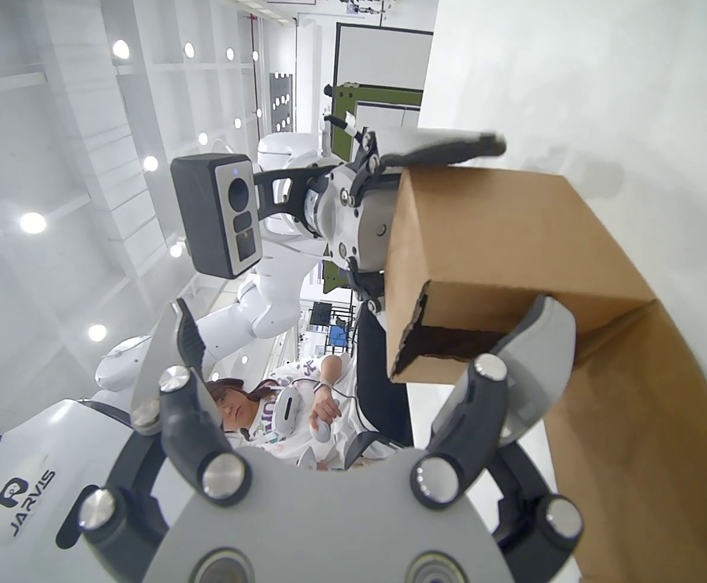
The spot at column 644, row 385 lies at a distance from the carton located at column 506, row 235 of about 6.6 cm.
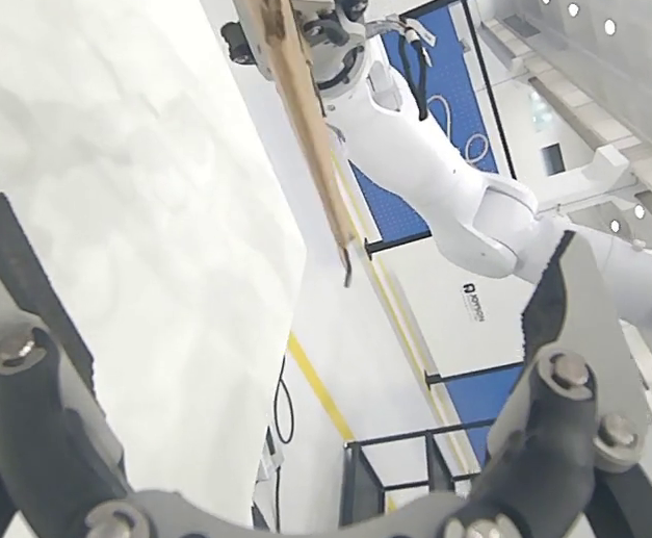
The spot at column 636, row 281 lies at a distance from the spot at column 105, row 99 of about 54.9 cm.
